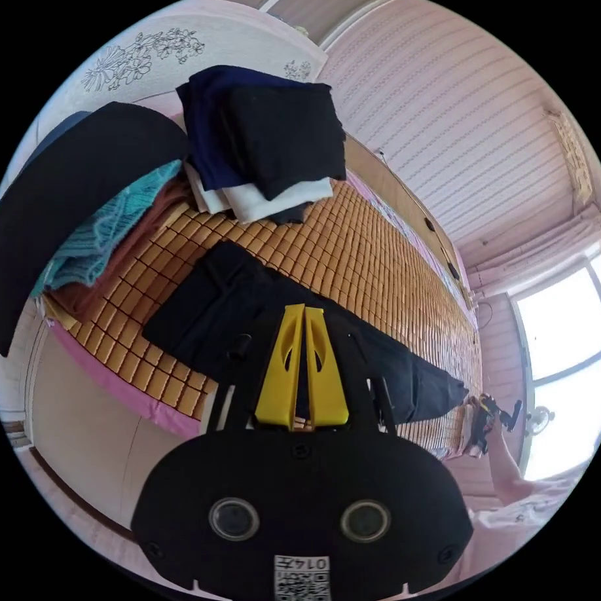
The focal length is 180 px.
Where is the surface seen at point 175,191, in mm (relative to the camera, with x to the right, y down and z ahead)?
(-206, -179, 231)

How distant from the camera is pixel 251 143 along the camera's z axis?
19.5 centimetres

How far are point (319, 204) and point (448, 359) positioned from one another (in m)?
0.788

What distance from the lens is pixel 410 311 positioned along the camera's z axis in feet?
1.806

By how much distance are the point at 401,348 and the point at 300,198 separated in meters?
0.436

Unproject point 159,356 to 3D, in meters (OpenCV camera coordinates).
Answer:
(-0.196, 0.076, 0.205)

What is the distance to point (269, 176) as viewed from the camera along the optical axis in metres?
0.232

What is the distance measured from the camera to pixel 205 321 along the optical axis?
23.8 centimetres

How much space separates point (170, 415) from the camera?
0.187 meters

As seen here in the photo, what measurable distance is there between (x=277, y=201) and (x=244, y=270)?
0.427ft

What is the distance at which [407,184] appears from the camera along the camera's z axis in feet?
4.409

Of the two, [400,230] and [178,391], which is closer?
[178,391]

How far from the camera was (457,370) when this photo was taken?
2.090 feet

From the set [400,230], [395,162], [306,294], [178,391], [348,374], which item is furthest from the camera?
[395,162]

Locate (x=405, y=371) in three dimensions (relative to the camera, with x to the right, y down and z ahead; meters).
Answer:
(0.276, 0.186, 0.417)

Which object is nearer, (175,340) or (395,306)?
(175,340)

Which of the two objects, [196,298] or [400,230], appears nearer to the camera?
[196,298]

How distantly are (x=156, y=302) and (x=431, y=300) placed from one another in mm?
905

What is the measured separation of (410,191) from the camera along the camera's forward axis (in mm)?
1312

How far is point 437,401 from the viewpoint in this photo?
1.476 feet

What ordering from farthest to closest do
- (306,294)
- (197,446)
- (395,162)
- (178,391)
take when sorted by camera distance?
1. (395,162)
2. (306,294)
3. (178,391)
4. (197,446)

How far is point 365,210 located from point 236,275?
1.928ft

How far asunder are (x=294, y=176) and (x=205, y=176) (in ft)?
0.448
